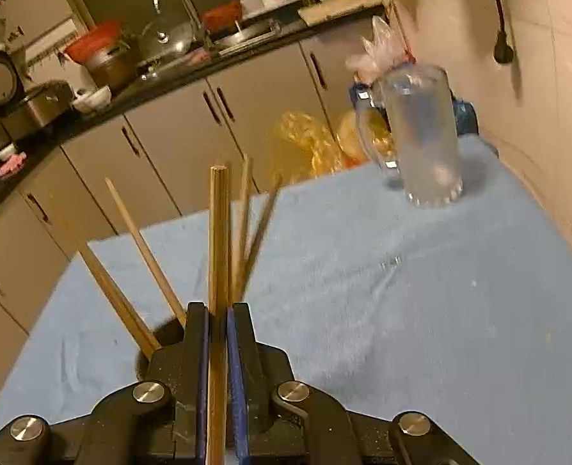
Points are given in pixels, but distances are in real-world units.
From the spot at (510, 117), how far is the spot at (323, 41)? 83.2 centimeters
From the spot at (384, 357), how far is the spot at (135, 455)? 29.7 centimeters
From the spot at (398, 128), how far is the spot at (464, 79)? 52.7 centimeters
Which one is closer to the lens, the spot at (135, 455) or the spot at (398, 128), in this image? The spot at (135, 455)
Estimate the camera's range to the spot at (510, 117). 63.7 centimeters
